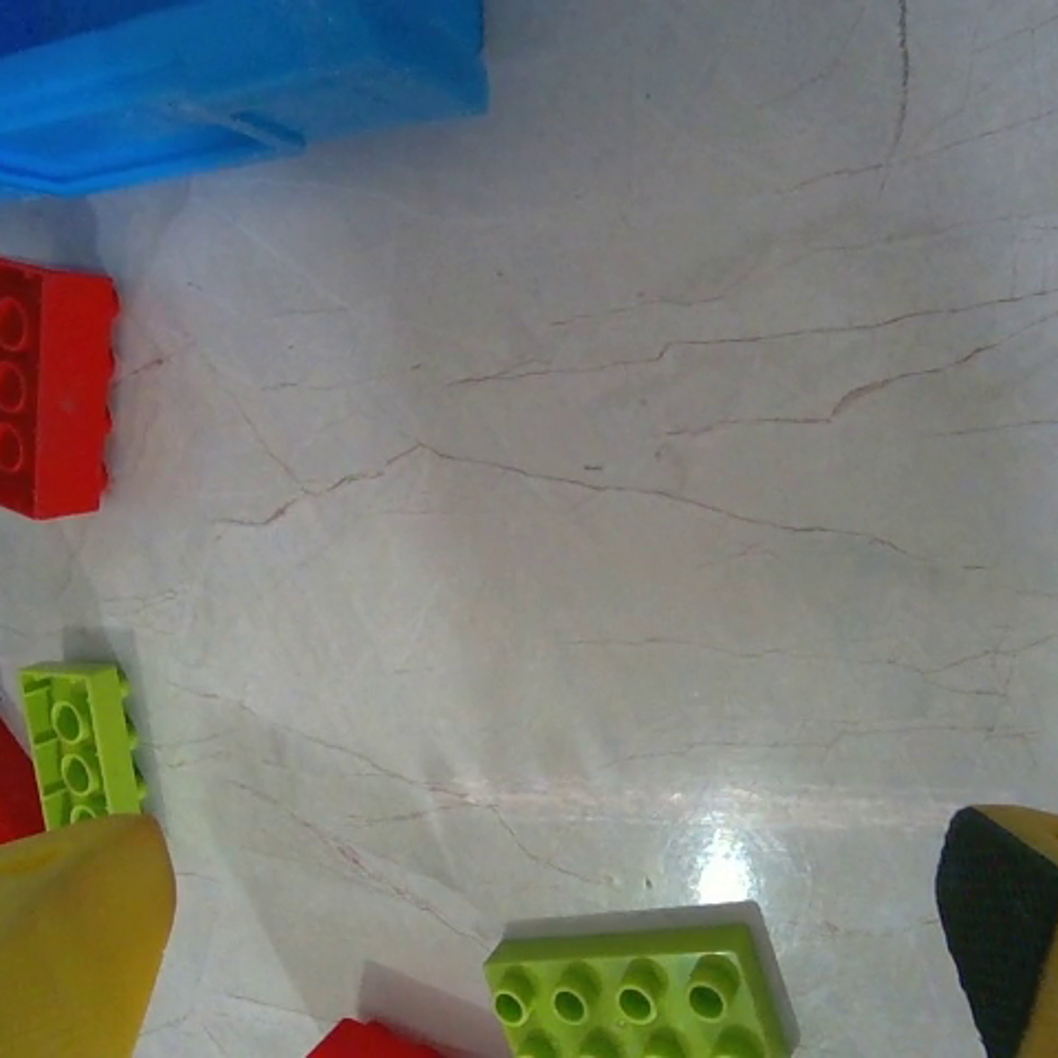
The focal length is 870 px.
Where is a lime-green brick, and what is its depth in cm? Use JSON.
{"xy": [657, 992], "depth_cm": 18.2}
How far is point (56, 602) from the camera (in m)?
0.26
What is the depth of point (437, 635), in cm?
20.5
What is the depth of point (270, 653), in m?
0.23
